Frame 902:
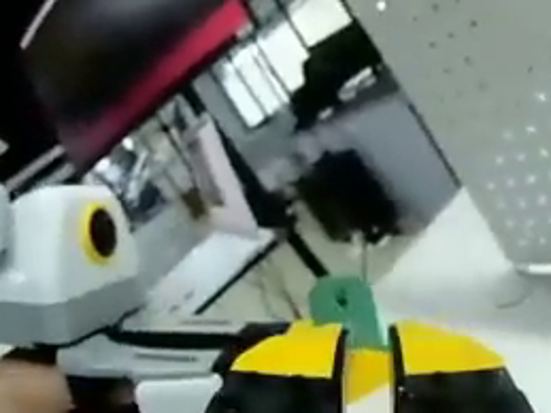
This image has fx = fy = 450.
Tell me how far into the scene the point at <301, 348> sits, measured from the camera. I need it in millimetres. Approximately 98 mm
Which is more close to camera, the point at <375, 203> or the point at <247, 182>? The point at <247, 182>
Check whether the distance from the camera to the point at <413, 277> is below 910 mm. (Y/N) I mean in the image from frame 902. Y
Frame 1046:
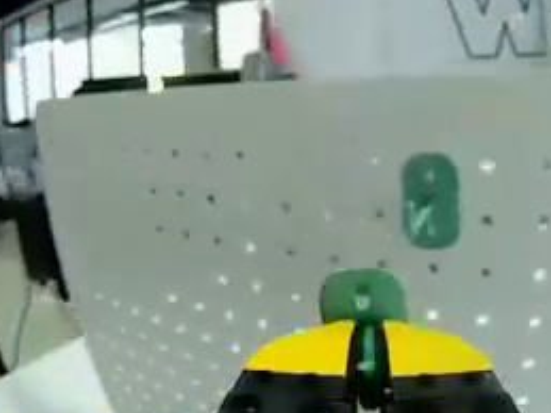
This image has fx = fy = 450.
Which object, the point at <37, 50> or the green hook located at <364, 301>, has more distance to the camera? The point at <37, 50>
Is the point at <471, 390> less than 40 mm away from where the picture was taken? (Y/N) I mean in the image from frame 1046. N
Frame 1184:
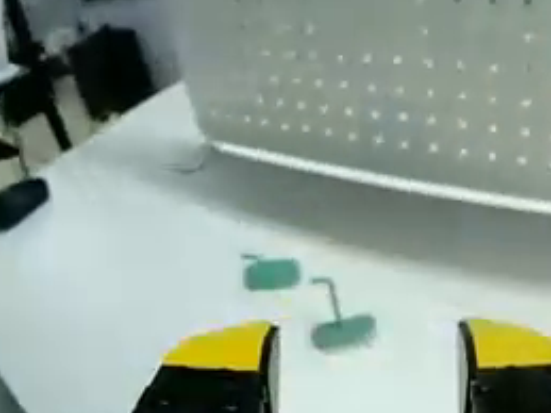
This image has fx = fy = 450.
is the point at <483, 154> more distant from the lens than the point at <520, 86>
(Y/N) Y
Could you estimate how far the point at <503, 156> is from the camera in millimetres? Approximately 322 mm
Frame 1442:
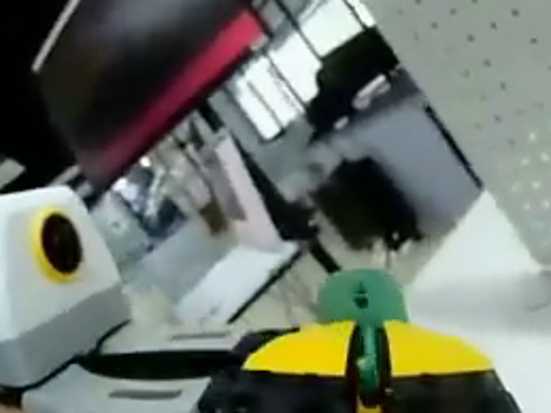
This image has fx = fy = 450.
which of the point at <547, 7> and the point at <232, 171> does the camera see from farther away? The point at <232, 171>
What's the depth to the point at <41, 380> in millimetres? Approximately 133 mm
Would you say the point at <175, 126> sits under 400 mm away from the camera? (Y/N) N
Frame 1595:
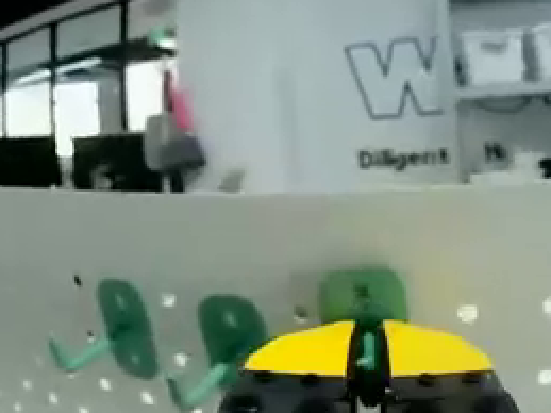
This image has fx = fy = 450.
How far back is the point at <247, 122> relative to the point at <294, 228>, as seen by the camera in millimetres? Approximately 2565 mm
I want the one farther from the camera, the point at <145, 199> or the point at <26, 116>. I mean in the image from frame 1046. The point at <26, 116>
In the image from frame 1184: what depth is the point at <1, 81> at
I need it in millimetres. Approximately 697 mm
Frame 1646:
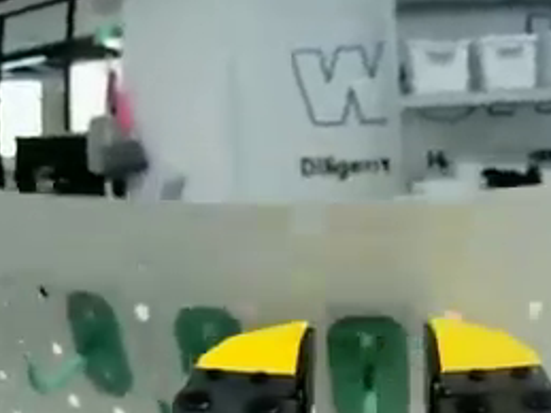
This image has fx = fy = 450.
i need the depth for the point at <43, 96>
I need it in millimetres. Approximately 3707 mm
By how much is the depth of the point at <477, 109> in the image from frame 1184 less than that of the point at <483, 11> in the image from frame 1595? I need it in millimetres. 1802 mm
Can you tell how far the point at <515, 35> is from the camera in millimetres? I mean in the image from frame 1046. Approximately 2158 mm
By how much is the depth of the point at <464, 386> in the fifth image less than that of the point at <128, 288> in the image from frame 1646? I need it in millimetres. 78 mm
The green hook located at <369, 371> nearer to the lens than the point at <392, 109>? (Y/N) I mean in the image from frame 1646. Y
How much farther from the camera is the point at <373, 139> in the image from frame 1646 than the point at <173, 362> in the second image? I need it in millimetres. 2207 mm
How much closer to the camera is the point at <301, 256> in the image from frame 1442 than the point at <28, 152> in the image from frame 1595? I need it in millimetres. 1875 mm
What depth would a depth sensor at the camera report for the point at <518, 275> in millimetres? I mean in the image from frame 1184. Approximately 291 mm
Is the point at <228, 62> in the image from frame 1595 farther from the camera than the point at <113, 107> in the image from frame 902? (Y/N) Y
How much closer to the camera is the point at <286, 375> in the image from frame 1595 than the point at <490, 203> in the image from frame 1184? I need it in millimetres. 270 mm
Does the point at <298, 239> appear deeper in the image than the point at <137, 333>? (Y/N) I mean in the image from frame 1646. N
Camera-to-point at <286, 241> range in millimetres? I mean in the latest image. Approximately 137 mm
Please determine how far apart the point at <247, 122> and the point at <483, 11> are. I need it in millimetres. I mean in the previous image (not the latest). Approximately 1535 mm
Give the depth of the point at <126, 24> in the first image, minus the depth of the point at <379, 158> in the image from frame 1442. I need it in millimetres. -1974 mm
